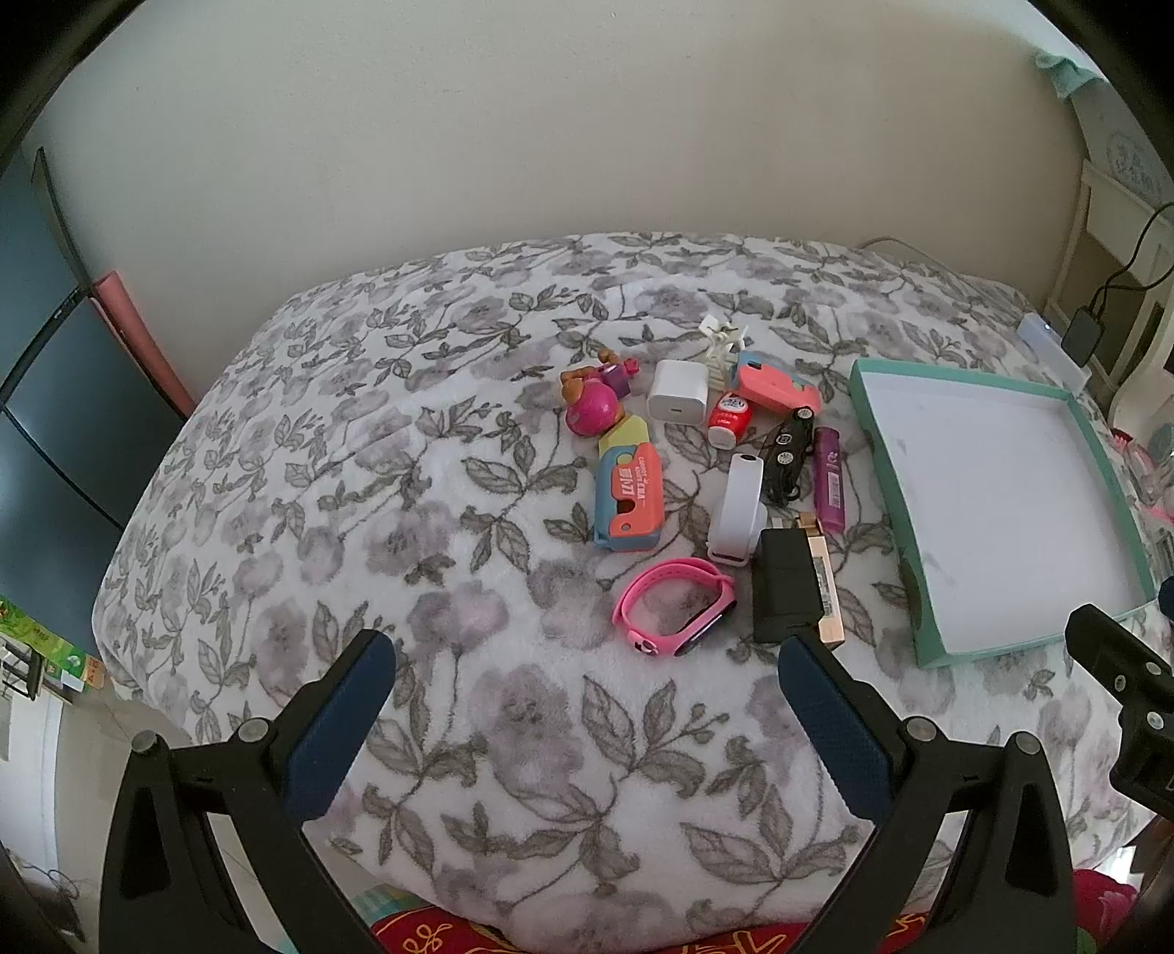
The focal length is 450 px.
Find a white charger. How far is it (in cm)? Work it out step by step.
Position in the image: (679, 395)
Edges: (651, 389), (707, 395)
Size in pixels = √((707 − 651)² + (395 − 389)²) = 56 px
True size ≈ 4.0 cm
Distance = focal length × true size / size in pixels = 450 × 4.0 / 56 = 32.1 cm
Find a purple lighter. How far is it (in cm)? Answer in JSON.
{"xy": [829, 485], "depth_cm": 26.2}
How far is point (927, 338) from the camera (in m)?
0.338
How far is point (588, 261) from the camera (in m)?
0.489
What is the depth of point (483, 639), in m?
0.255
